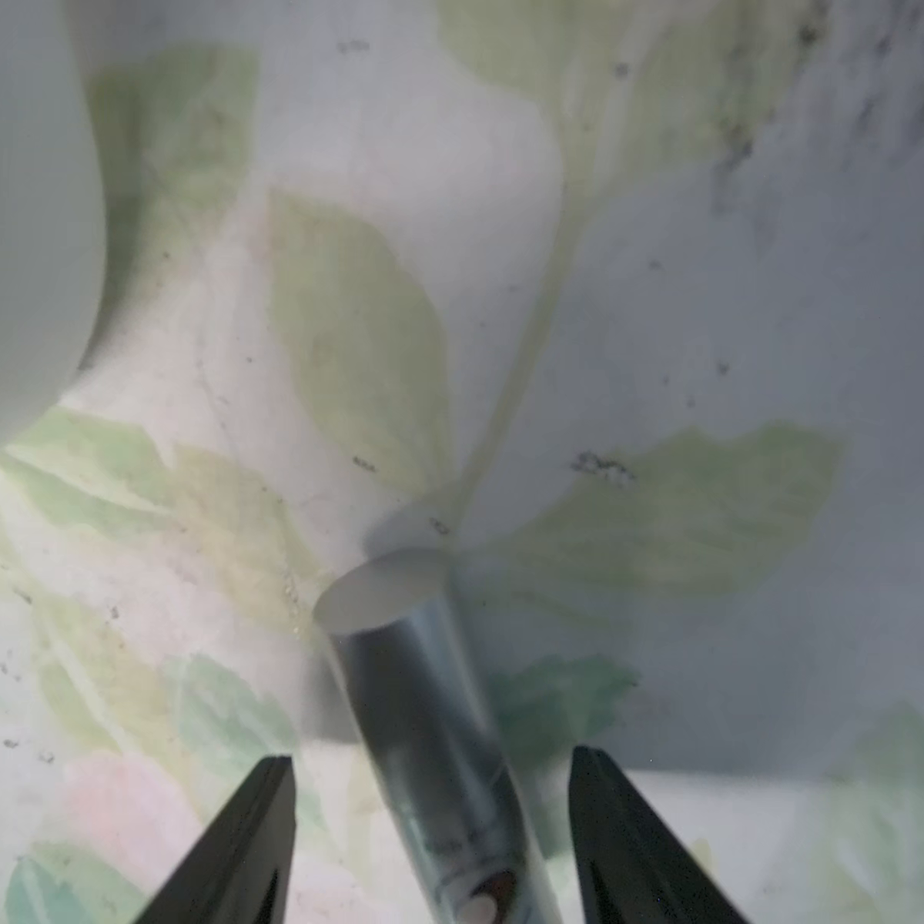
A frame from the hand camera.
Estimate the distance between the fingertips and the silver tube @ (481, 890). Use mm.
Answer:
19 millimetres.
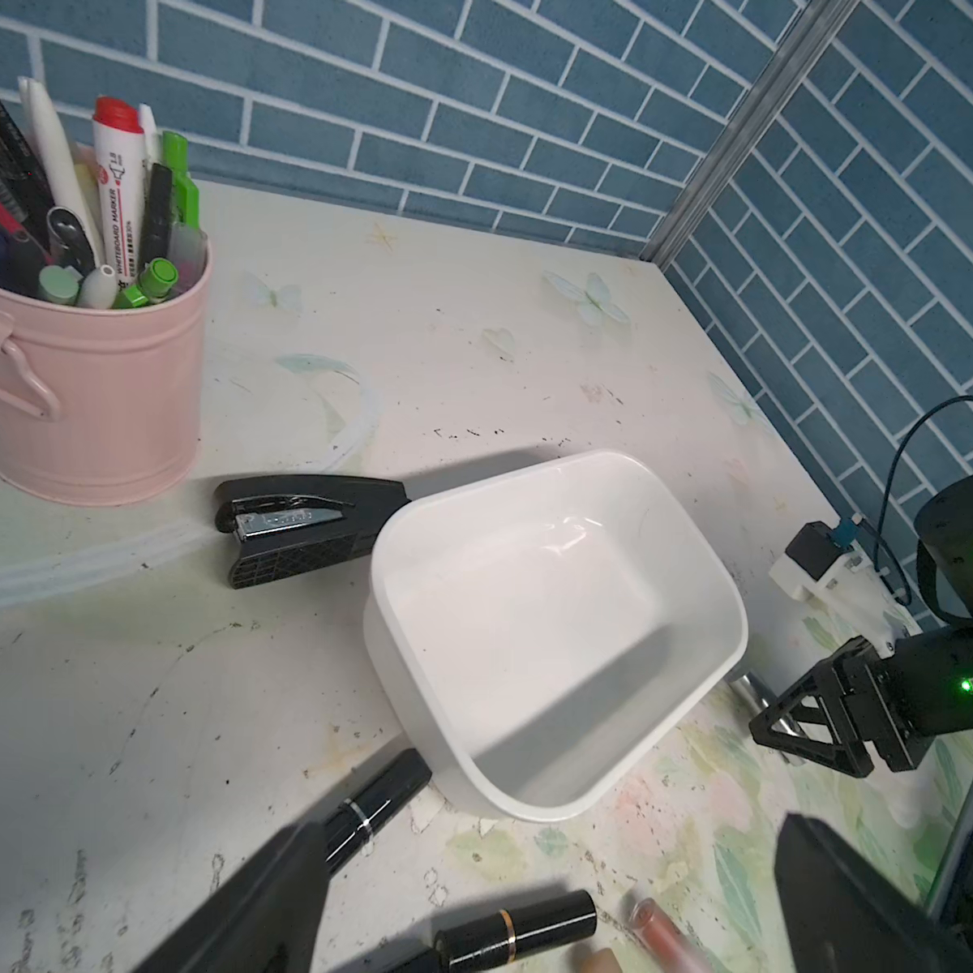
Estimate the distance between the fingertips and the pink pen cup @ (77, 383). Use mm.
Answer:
239 millimetres.
